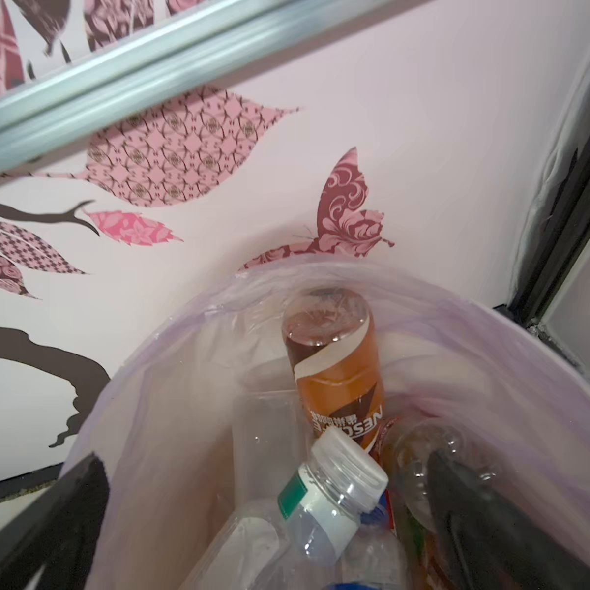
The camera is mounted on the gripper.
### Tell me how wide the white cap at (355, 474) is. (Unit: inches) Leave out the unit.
0.9

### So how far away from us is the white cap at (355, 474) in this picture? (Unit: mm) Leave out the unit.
170

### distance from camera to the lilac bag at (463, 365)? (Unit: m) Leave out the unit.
0.198

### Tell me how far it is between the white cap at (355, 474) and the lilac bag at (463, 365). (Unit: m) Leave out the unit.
0.090

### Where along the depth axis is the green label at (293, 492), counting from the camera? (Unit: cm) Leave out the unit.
17.9

